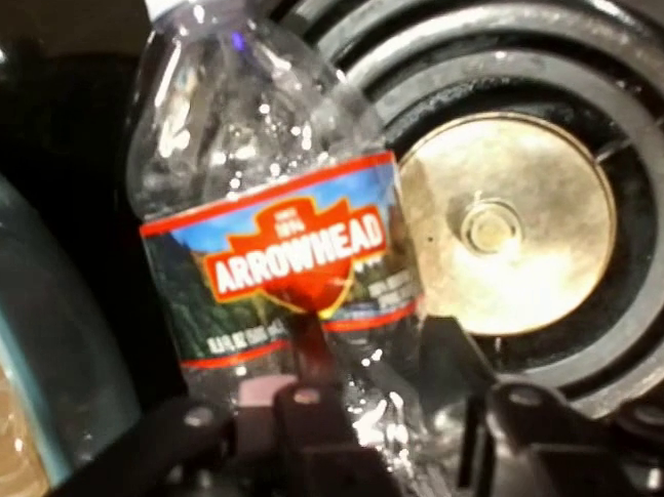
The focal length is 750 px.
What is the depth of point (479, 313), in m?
0.22
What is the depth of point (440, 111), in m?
0.21
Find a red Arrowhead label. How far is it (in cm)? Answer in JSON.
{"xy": [290, 261], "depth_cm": 16.7}
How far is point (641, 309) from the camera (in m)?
0.21
